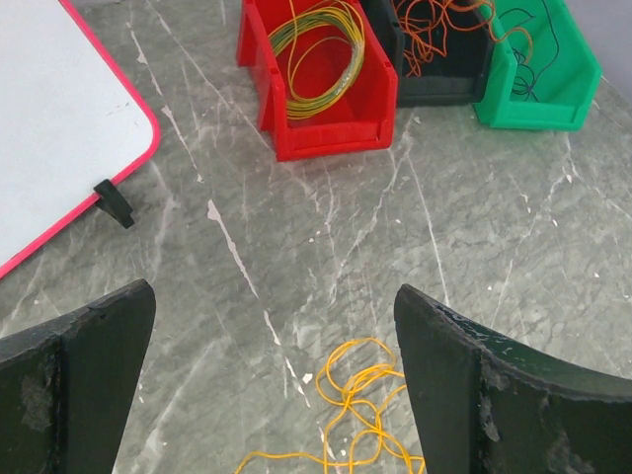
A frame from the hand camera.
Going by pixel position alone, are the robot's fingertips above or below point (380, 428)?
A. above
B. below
A
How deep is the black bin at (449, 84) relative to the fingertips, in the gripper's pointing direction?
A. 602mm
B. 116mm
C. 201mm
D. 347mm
D
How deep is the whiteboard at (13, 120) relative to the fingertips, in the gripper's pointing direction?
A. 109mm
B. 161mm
B
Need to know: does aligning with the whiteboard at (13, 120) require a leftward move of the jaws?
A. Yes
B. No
A
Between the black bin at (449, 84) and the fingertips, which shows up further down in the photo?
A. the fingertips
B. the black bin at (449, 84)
A
